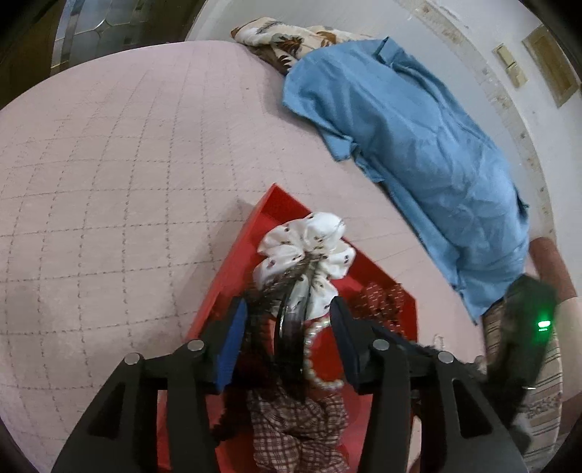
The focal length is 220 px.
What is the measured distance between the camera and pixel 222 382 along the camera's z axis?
0.223 feet

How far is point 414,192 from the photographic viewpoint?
465 mm

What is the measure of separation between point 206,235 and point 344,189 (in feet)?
0.833

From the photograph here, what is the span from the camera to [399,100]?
0.420 m

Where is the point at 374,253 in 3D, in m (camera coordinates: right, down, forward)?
(0.125, 0.013, 0.312)

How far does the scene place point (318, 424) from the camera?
108 mm

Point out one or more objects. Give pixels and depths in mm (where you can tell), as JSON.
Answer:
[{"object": "dark red dotted scrunchie", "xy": [378, 295], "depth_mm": 211}, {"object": "red tray", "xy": [291, 211], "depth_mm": 205}, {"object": "white patterned scrunchie", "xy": [309, 247], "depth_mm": 179}, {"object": "plaid scrunchie", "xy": [298, 426], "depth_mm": 104}, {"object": "floral cloth", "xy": [291, 36]}, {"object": "pearl bracelet", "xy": [317, 360]}]

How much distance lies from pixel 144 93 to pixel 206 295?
273 millimetres

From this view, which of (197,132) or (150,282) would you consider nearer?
(150,282)

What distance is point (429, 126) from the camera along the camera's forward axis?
42.6 centimetres

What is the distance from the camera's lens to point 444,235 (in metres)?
0.497

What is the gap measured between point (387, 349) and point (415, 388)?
0.069 ft

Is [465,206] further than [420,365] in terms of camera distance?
Yes

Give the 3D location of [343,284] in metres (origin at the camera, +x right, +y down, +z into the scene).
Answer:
(0.057, 0.043, 0.231)

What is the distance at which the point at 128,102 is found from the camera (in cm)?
17.6

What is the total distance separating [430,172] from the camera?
418mm

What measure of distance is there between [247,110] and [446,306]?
22.51 inches

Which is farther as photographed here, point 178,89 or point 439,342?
point 439,342
